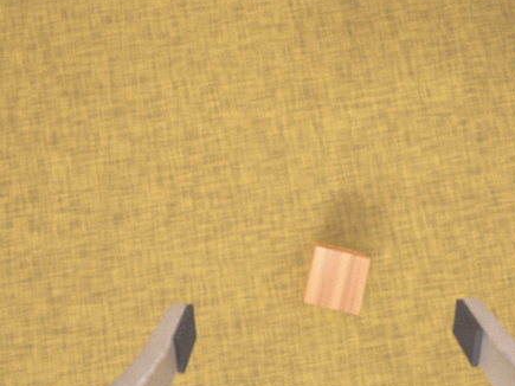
Question: Aligning with point (x=418, y=20). Lateral correction? Vertical correction?
Answer: Correction is 2.9 inches to the right and 4.5 inches up.

Question: For the TCP to reach point (x=346, y=375), what translation is needed in the TCP frame?
Answer: 0.8 inches to the right, 3.9 inches down and 2.7 inches forward from the fingertips.

Question: Estimate how far the block at (x=336, y=277) sits to the left or right of the gripper tips.
Answer: Roughly 0.5 inches to the right.

